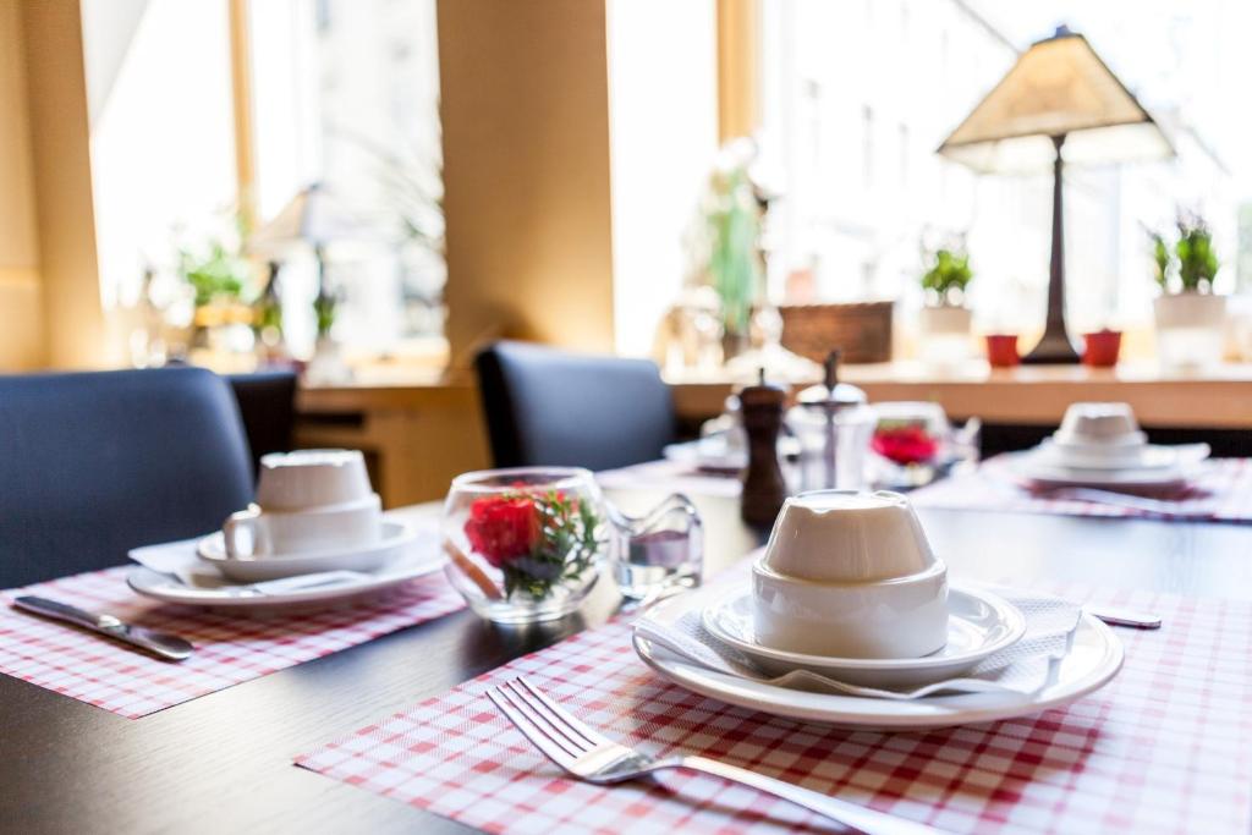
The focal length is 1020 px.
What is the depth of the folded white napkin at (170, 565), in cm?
87.8
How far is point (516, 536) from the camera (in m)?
0.762
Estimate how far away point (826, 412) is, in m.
1.338
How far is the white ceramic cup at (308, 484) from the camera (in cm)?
87.5
